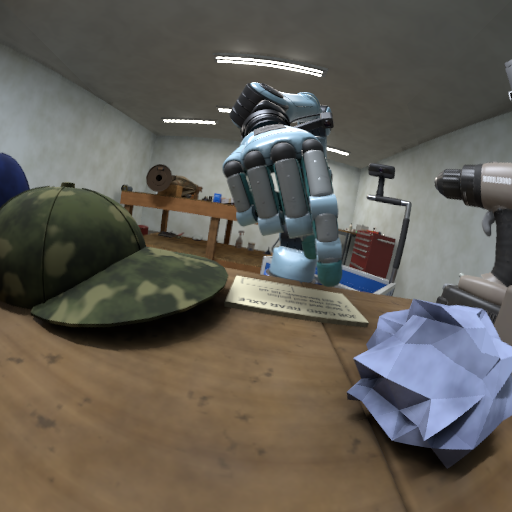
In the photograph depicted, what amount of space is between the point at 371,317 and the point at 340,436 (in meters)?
0.16

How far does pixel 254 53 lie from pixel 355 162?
3872mm

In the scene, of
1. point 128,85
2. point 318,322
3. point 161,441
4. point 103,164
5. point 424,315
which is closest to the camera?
point 161,441

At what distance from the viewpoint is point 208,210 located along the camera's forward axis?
2292 mm

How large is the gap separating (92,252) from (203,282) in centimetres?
8.2

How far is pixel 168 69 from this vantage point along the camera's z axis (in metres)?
2.00

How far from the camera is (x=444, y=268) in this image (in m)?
2.02

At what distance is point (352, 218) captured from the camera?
5289mm

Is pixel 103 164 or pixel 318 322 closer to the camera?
pixel 318 322

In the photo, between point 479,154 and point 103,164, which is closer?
point 479,154

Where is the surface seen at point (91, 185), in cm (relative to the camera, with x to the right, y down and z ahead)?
(-305.2, -130.8, 322.2)

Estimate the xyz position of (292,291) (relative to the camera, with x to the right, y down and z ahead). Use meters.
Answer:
(0.038, 0.037, 0.228)

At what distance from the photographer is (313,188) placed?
15.2cm

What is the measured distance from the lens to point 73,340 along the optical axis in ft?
0.28

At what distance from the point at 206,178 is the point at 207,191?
333mm

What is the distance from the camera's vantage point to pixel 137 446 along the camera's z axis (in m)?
0.05

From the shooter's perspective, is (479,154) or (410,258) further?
(410,258)

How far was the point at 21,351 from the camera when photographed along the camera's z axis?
5.8 cm

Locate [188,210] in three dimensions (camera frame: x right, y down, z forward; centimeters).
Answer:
(-72.6, -48.9, 229.8)

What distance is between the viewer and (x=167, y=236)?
3.24 meters

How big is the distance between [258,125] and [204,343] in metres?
0.24

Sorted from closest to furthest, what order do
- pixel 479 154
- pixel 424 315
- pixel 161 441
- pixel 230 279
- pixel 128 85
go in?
pixel 161 441, pixel 424 315, pixel 230 279, pixel 479 154, pixel 128 85

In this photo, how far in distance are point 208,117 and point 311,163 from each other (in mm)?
4472
